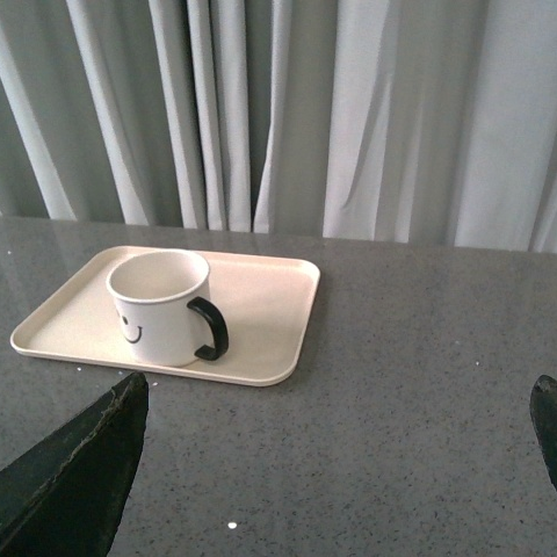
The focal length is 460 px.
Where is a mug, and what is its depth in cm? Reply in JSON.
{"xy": [158, 289], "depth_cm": 48.4}
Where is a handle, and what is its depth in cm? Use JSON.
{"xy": [200, 304], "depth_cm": 41.7}
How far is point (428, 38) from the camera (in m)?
0.521
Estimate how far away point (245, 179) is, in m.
0.667
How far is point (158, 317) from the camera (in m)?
0.410
